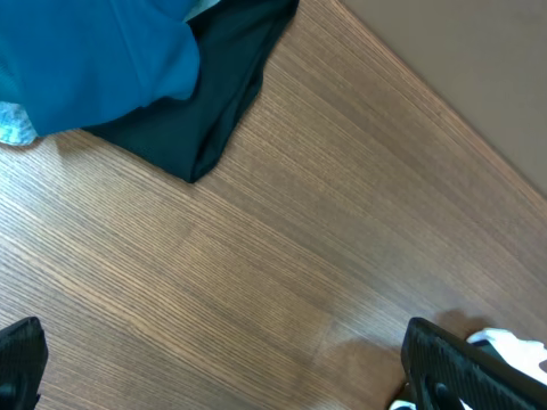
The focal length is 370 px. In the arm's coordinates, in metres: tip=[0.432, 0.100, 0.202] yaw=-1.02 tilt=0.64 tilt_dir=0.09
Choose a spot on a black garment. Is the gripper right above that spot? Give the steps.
Black garment: at (174, 132)
Going straight down, the gripper lands at: (140, 275)
Offset right in the image ≈ 0.017 m
Offset up in the image ≈ 0.108 m
Image right, in the arm's axes = (cos(yaw), sin(yaw)) = (cos(-1.02), sin(-1.02)) = (0.523, -0.852)
Image up, in the arm's axes = (-sin(yaw), cos(yaw)) = (0.852, 0.523)
Move = offset right · image right + offset up · image up = 0.017 · (0.523, -0.852) + 0.108 · (0.852, 0.523) = (0.101, 0.042) m
New position = tip + move = (0.432, 0.100) + (0.101, 0.042) = (0.533, 0.142) m
Length of the move = √(0.101² + 0.042²) = 0.109 m
Lined up (within 0.02 m)? 0.109 ≥ 0.02, so no
